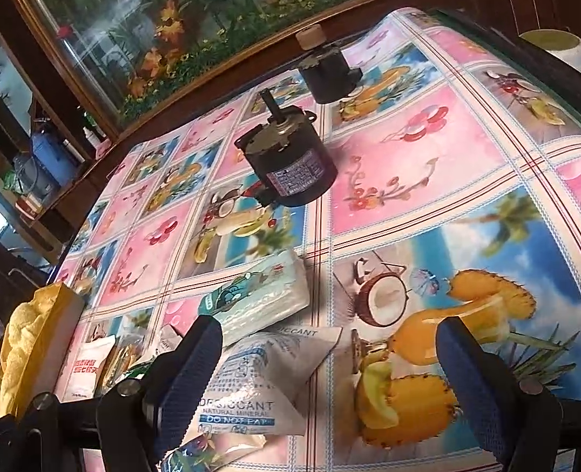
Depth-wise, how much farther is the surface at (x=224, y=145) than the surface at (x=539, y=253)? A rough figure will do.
33 cm
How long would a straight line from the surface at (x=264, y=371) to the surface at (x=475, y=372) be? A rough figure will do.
10 cm
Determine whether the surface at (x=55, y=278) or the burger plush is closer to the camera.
Not found
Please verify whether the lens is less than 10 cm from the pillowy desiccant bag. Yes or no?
No
